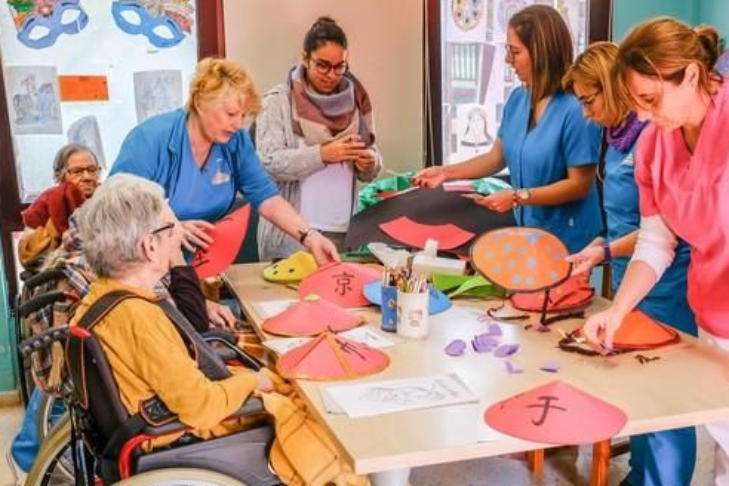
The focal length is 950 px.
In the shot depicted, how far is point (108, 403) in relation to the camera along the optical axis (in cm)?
190

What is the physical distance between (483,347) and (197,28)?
7.16 ft

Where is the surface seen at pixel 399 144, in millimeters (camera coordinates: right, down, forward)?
(148, -414, 4033)

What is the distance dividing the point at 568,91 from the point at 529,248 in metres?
0.61

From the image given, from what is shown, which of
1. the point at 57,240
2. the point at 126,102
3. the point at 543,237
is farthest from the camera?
the point at 126,102

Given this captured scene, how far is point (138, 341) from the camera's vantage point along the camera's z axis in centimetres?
190

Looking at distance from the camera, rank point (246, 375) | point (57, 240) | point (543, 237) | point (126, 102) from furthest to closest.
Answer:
point (126, 102) > point (57, 240) > point (543, 237) > point (246, 375)

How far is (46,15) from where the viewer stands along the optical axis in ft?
12.1

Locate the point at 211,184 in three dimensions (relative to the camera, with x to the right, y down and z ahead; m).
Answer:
(-0.45, -0.17, 2.82)

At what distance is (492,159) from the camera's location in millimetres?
3294

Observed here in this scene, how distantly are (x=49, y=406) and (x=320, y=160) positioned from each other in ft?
3.76

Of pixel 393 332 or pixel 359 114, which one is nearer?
pixel 393 332

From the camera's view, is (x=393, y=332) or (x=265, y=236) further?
(x=265, y=236)

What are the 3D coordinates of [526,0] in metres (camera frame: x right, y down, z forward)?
(0.70, -1.05, 4.14)

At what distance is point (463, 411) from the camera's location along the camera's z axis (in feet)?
5.82

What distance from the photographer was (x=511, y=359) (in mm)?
2070

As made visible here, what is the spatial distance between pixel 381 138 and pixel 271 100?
2.59 ft

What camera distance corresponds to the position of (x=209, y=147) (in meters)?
2.81

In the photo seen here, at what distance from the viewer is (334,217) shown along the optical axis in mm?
3403

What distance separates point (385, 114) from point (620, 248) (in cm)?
174

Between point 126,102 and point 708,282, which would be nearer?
point 708,282

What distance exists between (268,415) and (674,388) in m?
0.83

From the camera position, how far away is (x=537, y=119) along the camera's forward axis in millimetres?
2946
